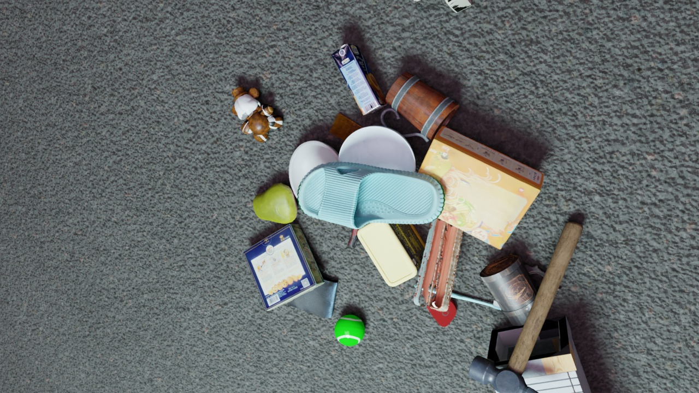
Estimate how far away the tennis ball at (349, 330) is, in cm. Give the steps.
Endpoints: (349, 314), (349, 346)
Physical size ~ 6.9 cm
Size in pixels = 346 - 314 = 32 px
Focal length ~ 500 px
Distance from the camera = focal length * physical size / size in pixels = 500 * 6.9 / 32 = 107.8 cm
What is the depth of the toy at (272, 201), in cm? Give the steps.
Endpoints: (252, 203), (296, 203)
Physical size ~ 9.4 cm
Size in pixels = 296 - 252 = 44 px
Distance from the camera = focal length * physical size / size in pixels = 500 * 9.4 / 44 = 106.8 cm
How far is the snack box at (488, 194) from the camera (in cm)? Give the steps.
Endpoints: (422, 161), (525, 213)
Physical size ~ 20.7 cm
Size in pixels = sqrt((525 - 422)**2 + (213 - 161)**2) = 115 px
Distance from the camera = focal length * physical size / size in pixels = 500 * 20.7 / 115 = 90.0 cm
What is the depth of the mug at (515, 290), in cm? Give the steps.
Endpoints: (481, 270), (524, 323)
Physical size ~ 12.6 cm
Size in pixels = sqrt((524 - 481)**2 + (323 - 270)**2) = 68 px
Distance from the camera = focal length * physical size / size in pixels = 500 * 12.6 / 68 = 92.6 cm
